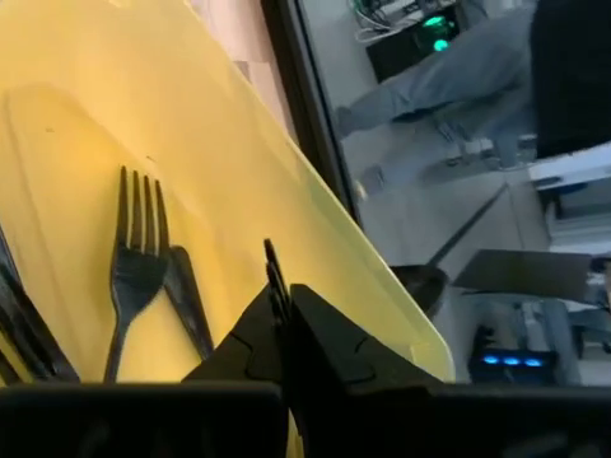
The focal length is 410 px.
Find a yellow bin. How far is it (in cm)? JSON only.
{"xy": [84, 87], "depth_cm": 16.4}
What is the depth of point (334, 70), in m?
2.03
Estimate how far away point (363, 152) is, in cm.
211.6
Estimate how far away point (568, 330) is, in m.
2.52
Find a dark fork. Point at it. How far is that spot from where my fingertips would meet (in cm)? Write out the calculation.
Where the fingertips would meet: pixel (286, 301), depth ~ 10.9 cm
Dark fork: pixel (141, 239), depth ~ 16.9 cm
Forward = object depth - fingertip depth = 16.9 - 10.9 = 6.0 cm
Right of the fingertips ~ -5.4 cm
Down from the fingertips ~ -1.5 cm
Total distance = sqrt(forward**2 + right**2 + down**2) = sqrt(6.0**2 + (-5.4)**2 + (-1.5)**2) = 8.2 cm
